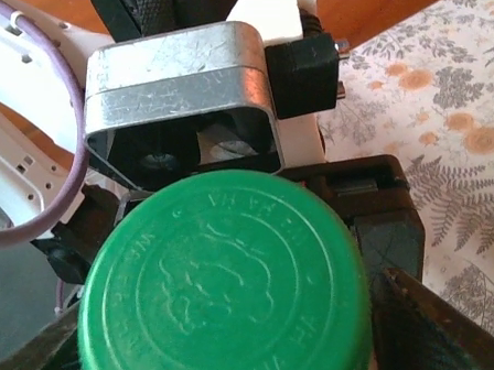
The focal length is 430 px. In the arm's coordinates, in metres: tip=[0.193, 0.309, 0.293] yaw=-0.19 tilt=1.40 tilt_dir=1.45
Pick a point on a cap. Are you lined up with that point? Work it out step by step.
Cap: pixel (224, 254)
Where the gripper would land if lowered vertically: (255, 291)
Error right in the image ≈ 0.005 m, ignoring height (the point only appears left of the landing spot because of the viewpoint)
Error up in the image ≈ -0.009 m, ignoring height (the point only appears above the landing spot because of the viewpoint)
Image right, in the arm's axes = (cos(yaw), sin(yaw)) = (cos(-0.19), sin(-0.19)) = (0.982, -0.189)
Image up, in the arm's axes = (-sin(yaw), cos(yaw)) = (0.189, 0.982)
Move = error right × image right + error up × image up = 0.005 × (0.982, -0.189) + (-0.009) × (0.189, 0.982) = (0.003, -0.010) m
Goal = tip + move = (0.193, 0.309) + (0.003, -0.010) = (0.196, 0.299) m
Distance to move = √(0.003² + (-0.010)²) = 0.010 m
Lined up (within 0.02 m)? 0.010 < 0.02, so yes
